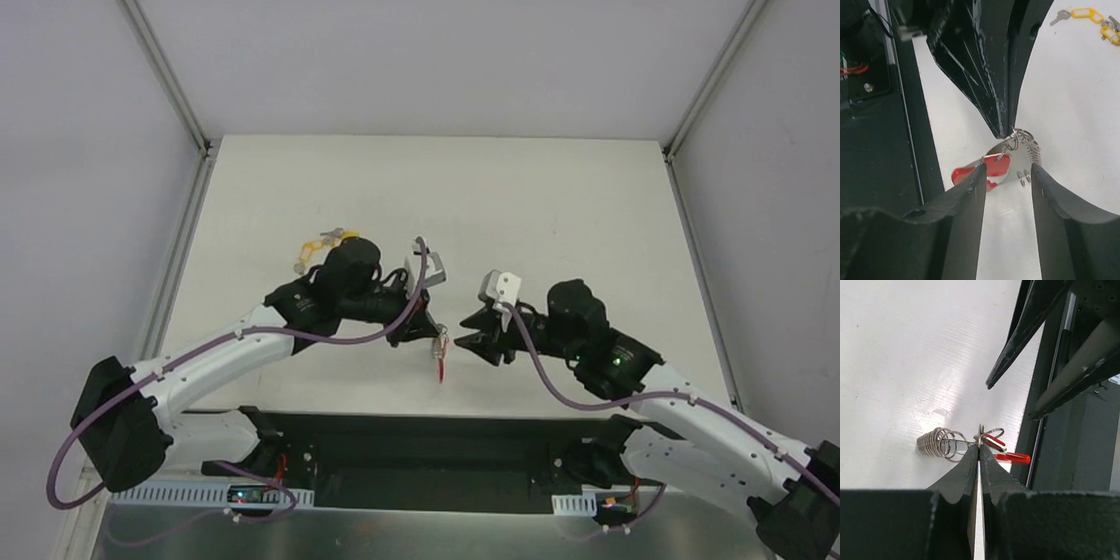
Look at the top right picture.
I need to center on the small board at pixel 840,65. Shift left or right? left
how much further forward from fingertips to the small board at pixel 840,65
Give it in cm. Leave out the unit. 29.2
